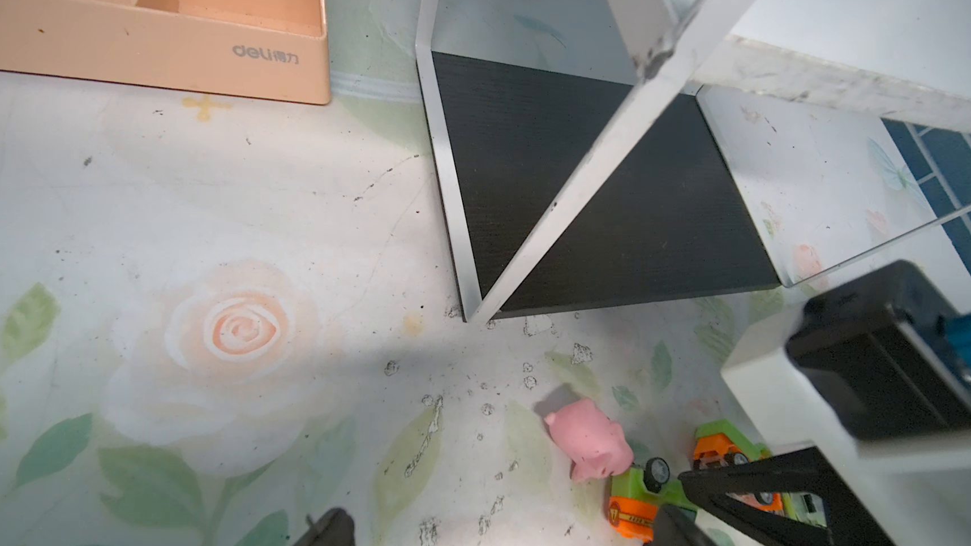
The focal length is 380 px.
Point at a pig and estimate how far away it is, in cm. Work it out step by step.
Pixel: (587, 433)
Edges: (565, 453), (620, 426)
Span in the image = sqrt((620 - 565)^2 + (453 - 426)^2) = 61 px
Real span: about 3.4 cm
Depth = focal length * real span / span in the image = 380 * 3.4 / 61 = 21.2 cm
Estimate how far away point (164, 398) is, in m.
0.166
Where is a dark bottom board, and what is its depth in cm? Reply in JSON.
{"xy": [662, 237], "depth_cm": 29.2}
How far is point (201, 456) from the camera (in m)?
0.163
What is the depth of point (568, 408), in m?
0.218
